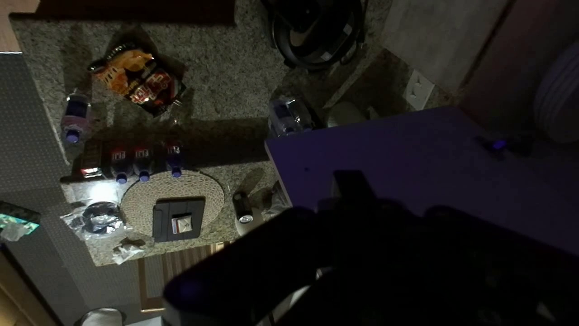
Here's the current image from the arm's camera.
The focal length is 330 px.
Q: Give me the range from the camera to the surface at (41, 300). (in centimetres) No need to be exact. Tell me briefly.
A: Relative to the camera, the surface at (41, 300) sits at a depth of 288 centimetres.
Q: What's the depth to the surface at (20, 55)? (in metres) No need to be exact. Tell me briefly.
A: The estimated depth of the surface at (20, 55) from the camera is 1.58 metres.
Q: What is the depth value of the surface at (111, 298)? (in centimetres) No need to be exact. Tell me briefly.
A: The distance from the camera to the surface at (111, 298) is 321 centimetres.
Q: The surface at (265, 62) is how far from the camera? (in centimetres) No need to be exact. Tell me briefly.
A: Along the camera's viewing axis, the surface at (265, 62) is 111 centimetres out.
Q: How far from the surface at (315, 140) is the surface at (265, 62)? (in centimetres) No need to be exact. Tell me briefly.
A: A string stretched from the surface at (265, 62) to the surface at (315, 140) would measure 63 centimetres.
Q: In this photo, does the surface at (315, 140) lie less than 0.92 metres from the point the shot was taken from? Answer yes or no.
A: yes
